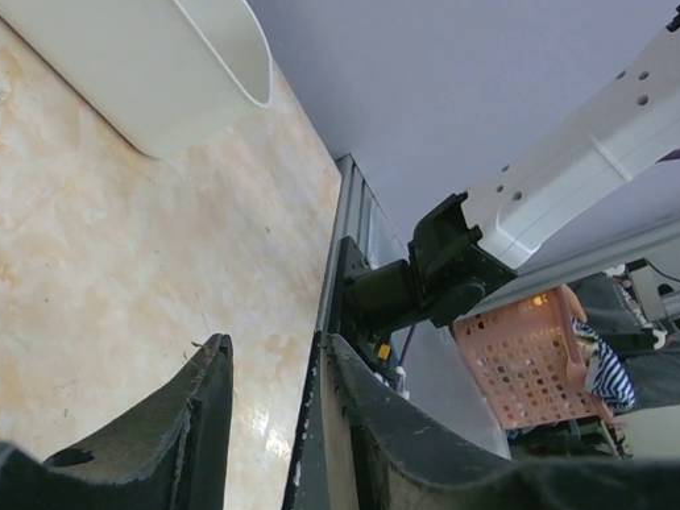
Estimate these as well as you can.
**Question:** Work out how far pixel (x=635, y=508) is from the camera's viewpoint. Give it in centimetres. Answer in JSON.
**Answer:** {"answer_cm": 3.3}

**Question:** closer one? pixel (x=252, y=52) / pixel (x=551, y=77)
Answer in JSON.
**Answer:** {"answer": "pixel (x=252, y=52)"}

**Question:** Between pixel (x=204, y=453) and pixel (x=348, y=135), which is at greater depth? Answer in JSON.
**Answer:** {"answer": "pixel (x=348, y=135)"}

